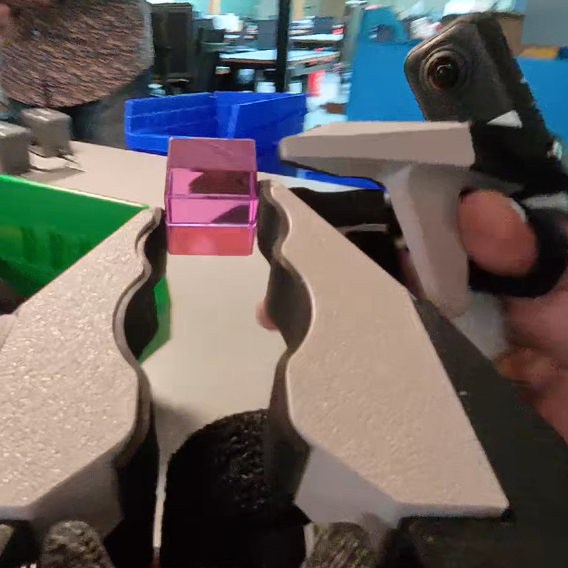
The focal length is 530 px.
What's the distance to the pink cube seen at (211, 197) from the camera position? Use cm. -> 14.0 centimeters.
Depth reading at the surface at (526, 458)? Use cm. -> 7.4 centimeters.
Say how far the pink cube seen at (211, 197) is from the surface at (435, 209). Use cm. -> 7.3 centimeters.
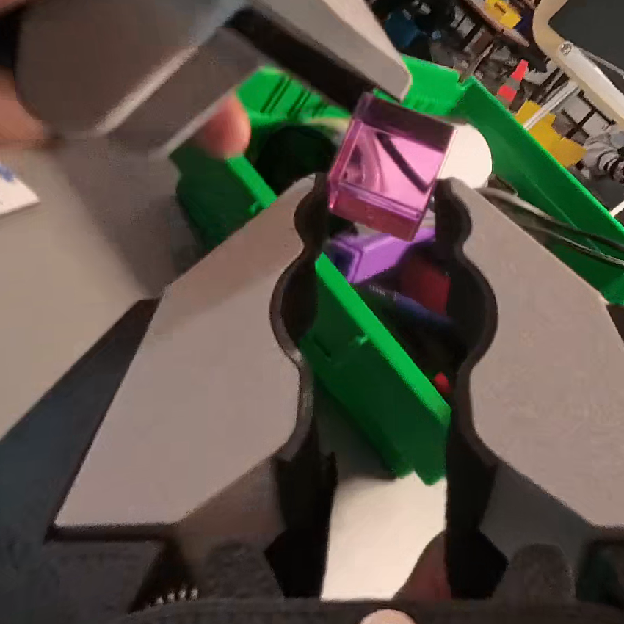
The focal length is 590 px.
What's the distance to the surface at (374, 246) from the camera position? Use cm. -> 29.3 centimeters.
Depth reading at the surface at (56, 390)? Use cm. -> 8.6 centimeters.
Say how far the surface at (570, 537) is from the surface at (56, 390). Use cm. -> 6.7 centimeters.
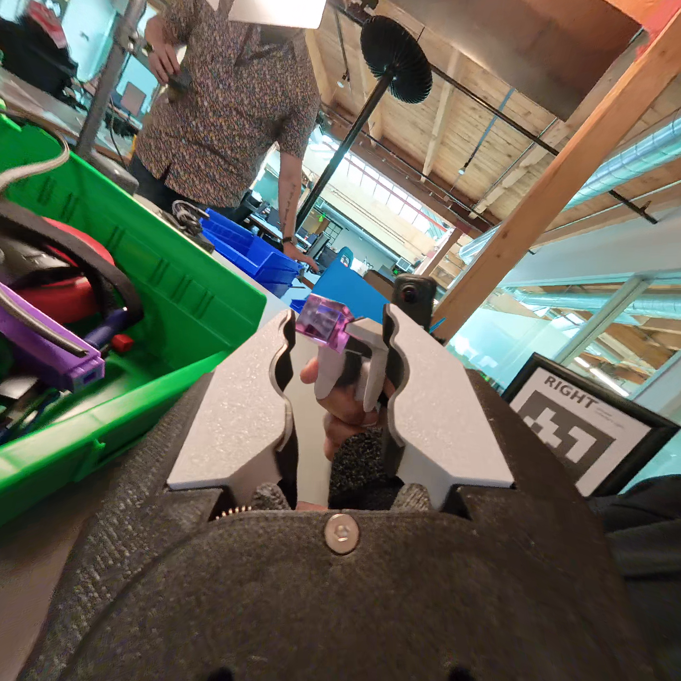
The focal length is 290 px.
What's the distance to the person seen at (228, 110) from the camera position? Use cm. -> 94.7 centimeters.
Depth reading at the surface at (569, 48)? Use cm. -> 156.1 centimeters.
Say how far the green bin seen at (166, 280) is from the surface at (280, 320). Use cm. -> 18.2 centimeters.
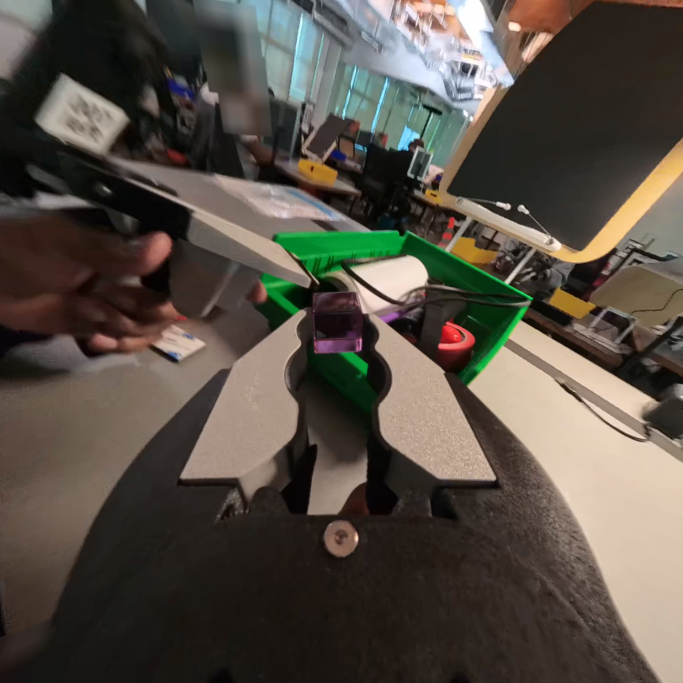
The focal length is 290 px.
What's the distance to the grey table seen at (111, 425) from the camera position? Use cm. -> 18.6 centimeters.
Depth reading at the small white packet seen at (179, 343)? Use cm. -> 25.6 centimeters.
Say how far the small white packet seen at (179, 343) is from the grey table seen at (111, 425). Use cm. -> 8.7 centimeters.
